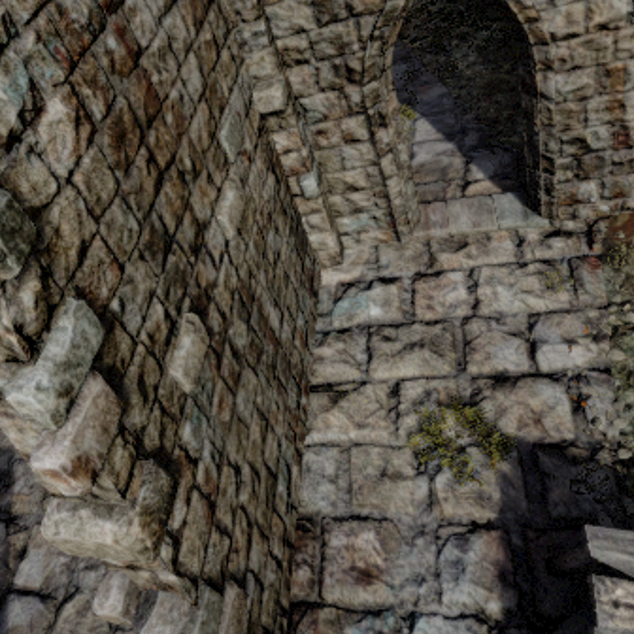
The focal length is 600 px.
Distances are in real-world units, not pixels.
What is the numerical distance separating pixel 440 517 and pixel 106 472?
3.98 meters

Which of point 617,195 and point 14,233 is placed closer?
point 14,233

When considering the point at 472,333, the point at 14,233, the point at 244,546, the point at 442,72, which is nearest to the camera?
the point at 14,233

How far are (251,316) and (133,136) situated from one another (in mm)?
2631

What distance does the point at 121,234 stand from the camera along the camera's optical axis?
424 centimetres

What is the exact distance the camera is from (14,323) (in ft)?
10.7

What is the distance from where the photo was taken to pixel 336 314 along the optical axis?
872cm

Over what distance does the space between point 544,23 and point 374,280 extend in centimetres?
399

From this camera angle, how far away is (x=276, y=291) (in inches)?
288

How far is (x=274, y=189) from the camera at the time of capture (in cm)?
744

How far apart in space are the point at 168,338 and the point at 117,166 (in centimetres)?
144

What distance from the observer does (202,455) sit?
524 cm

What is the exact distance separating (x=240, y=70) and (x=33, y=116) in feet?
11.7

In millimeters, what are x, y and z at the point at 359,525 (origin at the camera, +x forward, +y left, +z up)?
(7000, -411, -2163)

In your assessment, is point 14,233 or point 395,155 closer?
point 14,233

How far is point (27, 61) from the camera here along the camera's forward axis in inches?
132

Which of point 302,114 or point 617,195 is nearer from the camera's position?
point 302,114

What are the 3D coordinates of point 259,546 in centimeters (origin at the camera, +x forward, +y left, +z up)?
(617, 59, -213)

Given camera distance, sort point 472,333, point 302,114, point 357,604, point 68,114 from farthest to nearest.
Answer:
point 472,333, point 302,114, point 357,604, point 68,114

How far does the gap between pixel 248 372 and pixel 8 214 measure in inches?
137

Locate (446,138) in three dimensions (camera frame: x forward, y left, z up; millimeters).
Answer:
(10474, -2238, 3180)

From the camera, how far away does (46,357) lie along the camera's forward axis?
3.46m

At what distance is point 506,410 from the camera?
23.9ft
